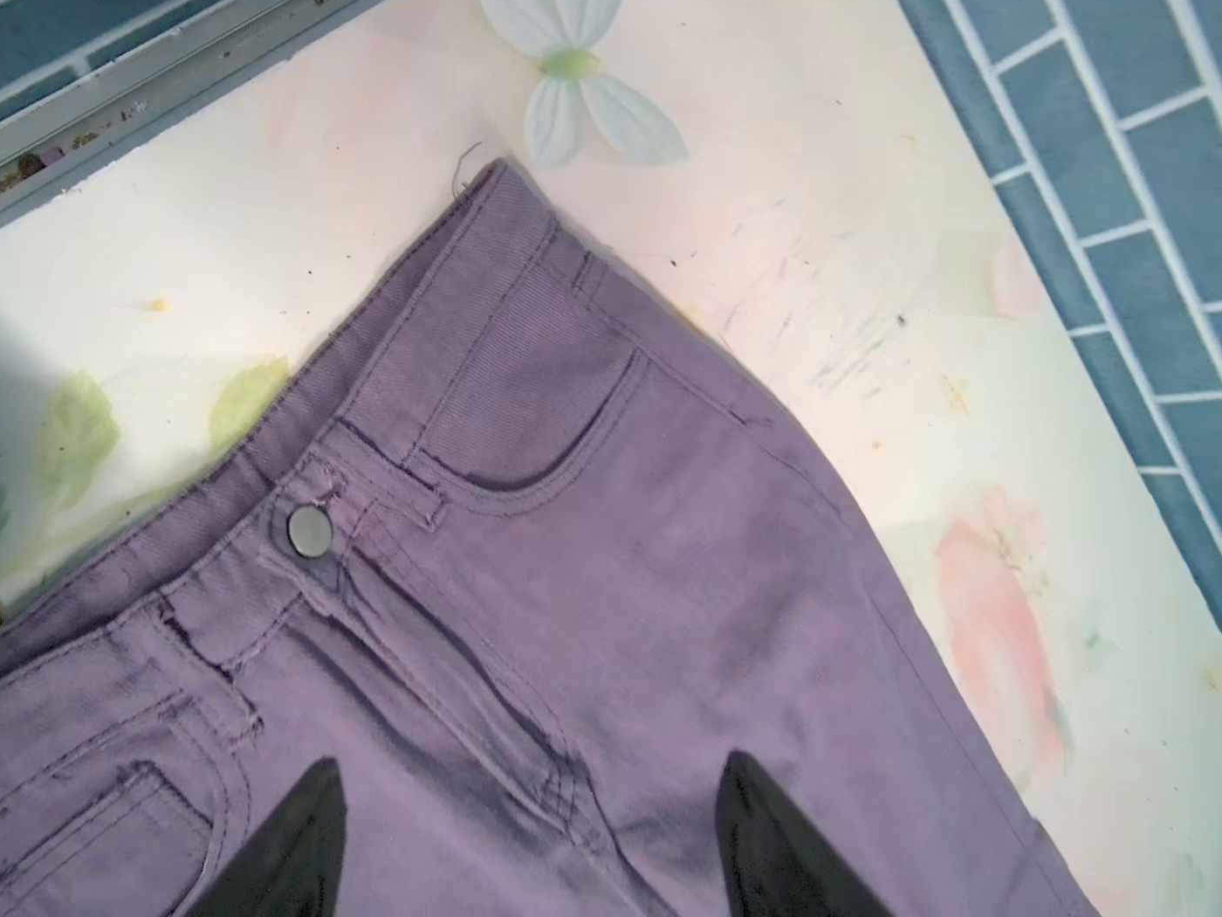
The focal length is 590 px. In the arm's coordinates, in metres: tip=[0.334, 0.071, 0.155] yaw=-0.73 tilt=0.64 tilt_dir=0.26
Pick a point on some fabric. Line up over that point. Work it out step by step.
Fabric: at (600, 595)
Where the gripper would land: (386, 586)
Offset right in the picture: about 0.096 m
Offset up in the picture: about -0.012 m
Picture right, in the arm's axes = (cos(yaw), sin(yaw)) = (cos(-0.73), sin(-0.73)) = (0.745, -0.667)
Picture up, in the arm's axes = (-sin(yaw), cos(yaw)) = (0.667, 0.745)
Move = offset right * picture right + offset up * picture up = 0.096 * (0.745, -0.667) + (-0.012) * (0.667, 0.745) = (0.064, -0.073) m
Target = tip + move = (0.334, 0.071) + (0.064, -0.073) = (0.398, -0.002) m
Length of the move = sqrt(0.064^2 + (-0.073)^2) = 0.097 m
Lined up to begin with (within 0.02 m)? 0.097 >= 0.02, so no
